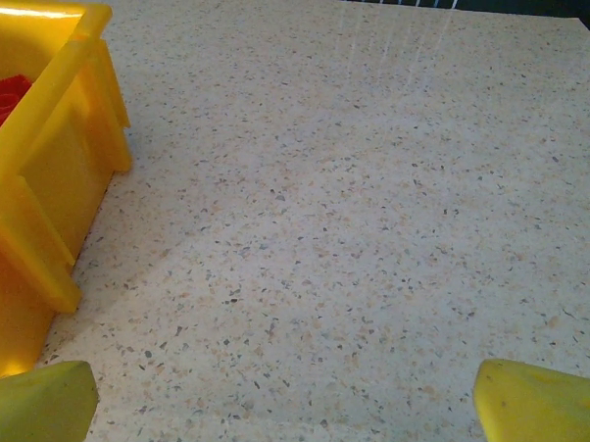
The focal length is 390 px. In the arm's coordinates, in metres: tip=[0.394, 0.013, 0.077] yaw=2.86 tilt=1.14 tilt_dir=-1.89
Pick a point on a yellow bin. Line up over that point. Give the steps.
Yellow bin: at (50, 186)
Spot straight below the gripper: (271, 440)
Error right in the image ≈ -0.091 m
Error up in the image ≈ 0.082 m
Image right, in the arm's axes = (cos(yaw), sin(yaw)) = (cos(2.86), sin(2.86)) = (-0.961, 0.278)
Image up, in the arm's axes = (-sin(yaw), cos(yaw)) = (-0.278, -0.961)
Move = error right × image right + error up × image up = -0.091 × (-0.961, 0.278) + 0.082 × (-0.278, -0.961) = (0.065, -0.104) m
New position = tip + move = (0.394, 0.013) + (0.065, -0.104) = (0.459, -0.091) m
Length of the move = √(0.065² + (-0.104)²) = 0.123 m
Lined up to begin with (within 0.02 m)? 0.123 ≥ 0.02, so no
